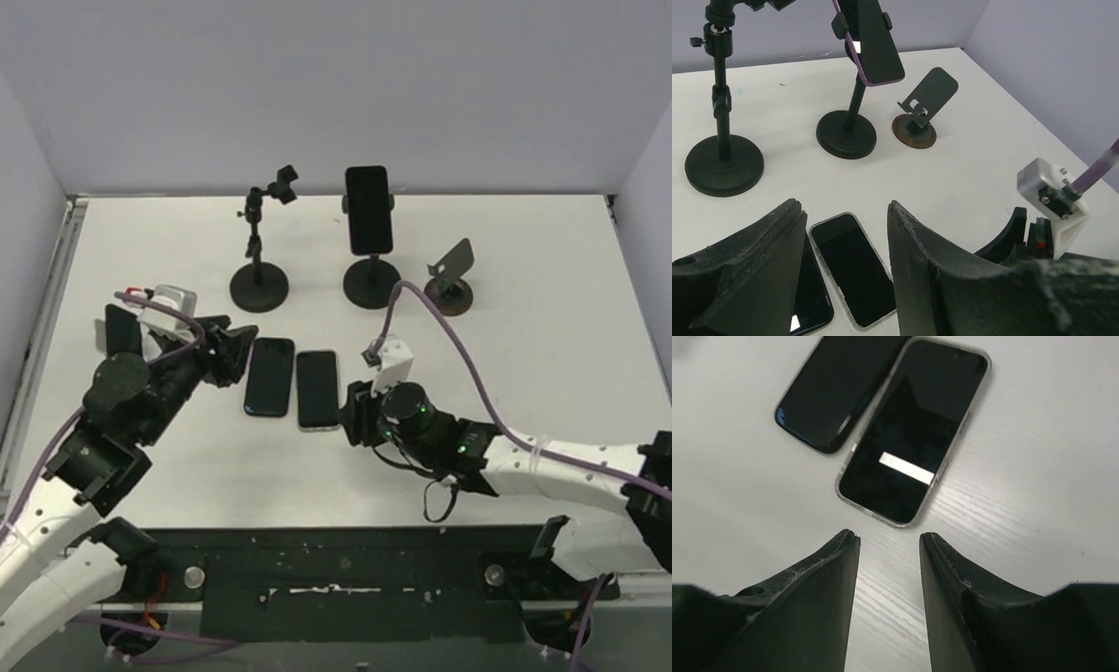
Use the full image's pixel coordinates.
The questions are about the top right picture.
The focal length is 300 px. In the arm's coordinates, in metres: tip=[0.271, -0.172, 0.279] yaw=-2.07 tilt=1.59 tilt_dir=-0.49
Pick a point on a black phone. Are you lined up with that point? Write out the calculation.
Black phone: pixel (874, 42)
Going straight down, the gripper lands at: (801, 332)
Offset right in the image ≈ 0.041 m
Offset up in the image ≈ 0.299 m
Image right, in the arm's axes = (cos(yaw), sin(yaw)) = (cos(-2.07), sin(-2.07)) = (-0.479, -0.878)
Image up, in the arm's axes = (-sin(yaw), cos(yaw)) = (0.878, -0.479)
Move = offset right * image right + offset up * image up = 0.041 * (-0.479, -0.878) + 0.299 * (0.878, -0.479) = (0.243, -0.179) m
New position = tip + move = (0.271, -0.172) + (0.243, -0.179) = (0.514, -0.351) m
Length of the move = sqrt(0.243^2 + (-0.179)^2) = 0.302 m
Lined up (within 0.02 m)? 0.302 >= 0.02, so no
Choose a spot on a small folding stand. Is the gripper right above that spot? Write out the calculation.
Small folding stand: pixel (920, 112)
Going straight down, the gripper lands at: (801, 332)
Offset right in the image ≈ 0.165 m
Offset up in the image ≈ 0.357 m
Image right, in the arm's axes = (cos(yaw), sin(yaw)) = (cos(-2.07), sin(-2.07)) = (-0.479, -0.878)
Image up, in the arm's axes = (-sin(yaw), cos(yaw)) = (0.878, -0.479)
Move = offset right * image right + offset up * image up = 0.165 * (-0.479, -0.878) + 0.357 * (0.878, -0.479) = (0.234, -0.316) m
New position = tip + move = (0.271, -0.172) + (0.234, -0.316) = (0.505, -0.488) m
Length of the move = sqrt(0.234^2 + (-0.316)^2) = 0.393 m
Lined up (within 0.02 m)? 0.393 >= 0.02, so no
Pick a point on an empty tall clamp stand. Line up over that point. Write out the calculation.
Empty tall clamp stand: pixel (723, 164)
Going straight down, the gripper lands at: (801, 332)
Offset right in the image ≈ -0.143 m
Offset up in the image ≈ 0.208 m
Image right, in the arm's axes = (cos(yaw), sin(yaw)) = (cos(-2.07), sin(-2.07)) = (-0.479, -0.878)
Image up, in the arm's axes = (-sin(yaw), cos(yaw)) = (0.878, -0.479)
Move = offset right * image right + offset up * image up = -0.143 * (-0.479, -0.878) + 0.208 * (0.878, -0.479) = (0.251, 0.026) m
New position = tip + move = (0.271, -0.172) + (0.251, 0.026) = (0.522, -0.146) m
Length of the move = sqrt(0.251^2 + 0.026^2) = 0.252 m
Lined up before moving (within 0.02 m)? 0.252 >= 0.02, so no
